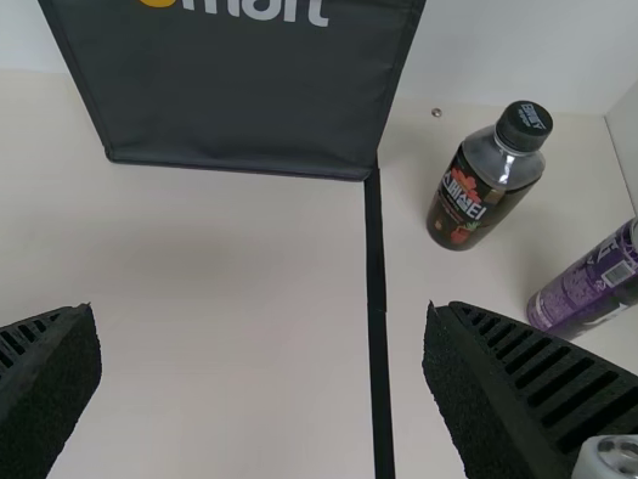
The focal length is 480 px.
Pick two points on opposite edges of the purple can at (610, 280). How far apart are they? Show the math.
True span ≈ 5.4 cm
Endpoints: (594, 248), (624, 307)
Apparent span = √((624 − 594)² + (307 − 248)²) = 66 px
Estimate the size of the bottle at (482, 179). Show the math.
True span ≈ 16.2 cm
Endpoints: (432, 236), (545, 110)
Apparent span = √((545 − 432)² + (236 − 110)²) = 169 px
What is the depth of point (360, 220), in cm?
52.0
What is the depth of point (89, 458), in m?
0.398
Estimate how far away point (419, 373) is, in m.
0.451
